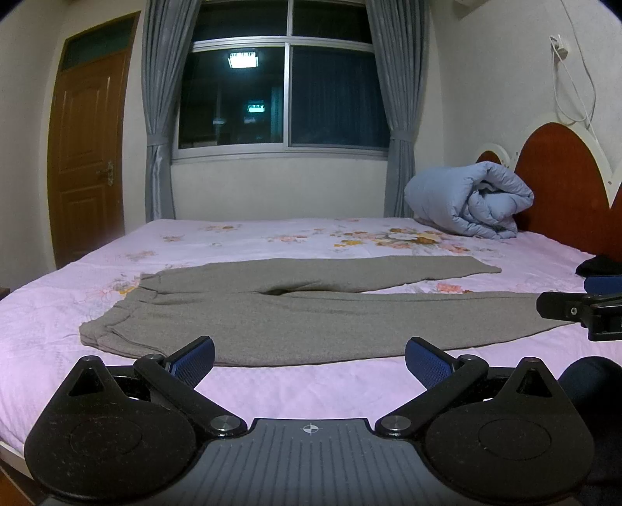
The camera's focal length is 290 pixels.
**Question:** The bed at [292, 389] — depth, in meters? Roughly is fine. Number only.
**Answer:** 0.30

**Question:** Work out how far the spot at [173, 41] is from the camera's viewpoint. Use meters. Roughly is fine. Number only.
**Answer:** 1.42

**Question:** How far does the spot at [322, 275] lie from the point of view of this shot, in meters? Roughly is fine. Number only.
**Answer:** 0.62

